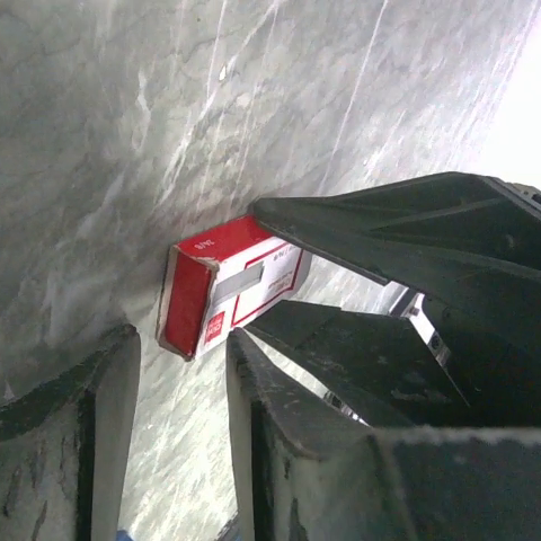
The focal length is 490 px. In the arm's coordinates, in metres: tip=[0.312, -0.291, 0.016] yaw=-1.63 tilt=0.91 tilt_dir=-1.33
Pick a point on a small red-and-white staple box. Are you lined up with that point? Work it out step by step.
Small red-and-white staple box: at (236, 269)
Going straight down, the gripper lands at: (150, 312)
Error right in the image ≈ 0.022 m
Error up in the image ≈ 0.012 m
Image right, in the arm's axes = (cos(yaw), sin(yaw)) = (cos(-1.63), sin(-1.63)) = (-0.059, -0.998)
Image up, in the arm's axes = (-sin(yaw), cos(yaw)) = (0.998, -0.059)
Move = error right × image right + error up × image up = 0.022 × (-0.059, -0.998) + 0.012 × (0.998, -0.059) = (0.011, -0.023) m
Target = tip + move = (0.312, -0.291) + (0.011, -0.023) = (0.323, -0.314) m
Distance to move = √(0.011² + (-0.023)²) = 0.025 m
Lined up (within 0.02 m)? 0.025 ≥ 0.02, so no
